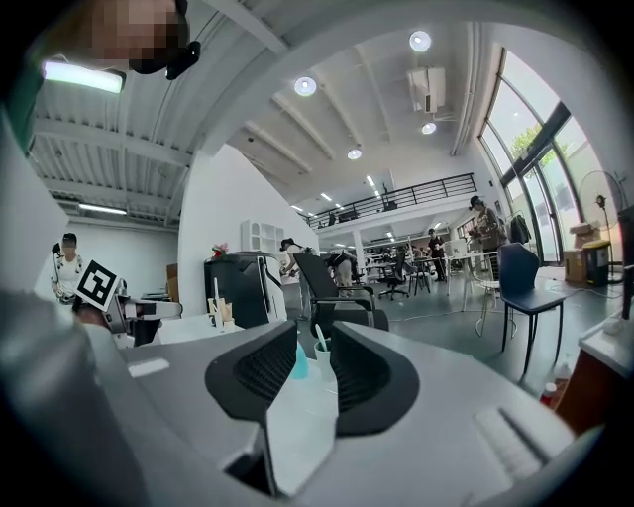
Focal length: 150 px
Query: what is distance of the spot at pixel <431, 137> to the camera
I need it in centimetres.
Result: Approximately 404.8 cm.
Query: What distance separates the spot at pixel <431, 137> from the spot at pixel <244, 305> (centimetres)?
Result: Approximately 750.5 cm.
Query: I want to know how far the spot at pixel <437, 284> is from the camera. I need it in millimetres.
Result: Approximately 3102 mm.
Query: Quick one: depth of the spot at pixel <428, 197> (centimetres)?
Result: Approximately 446.1 cm.
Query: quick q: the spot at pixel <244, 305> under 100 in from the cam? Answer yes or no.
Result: Yes.
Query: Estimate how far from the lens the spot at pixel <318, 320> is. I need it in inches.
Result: Approximately 36.4 in.
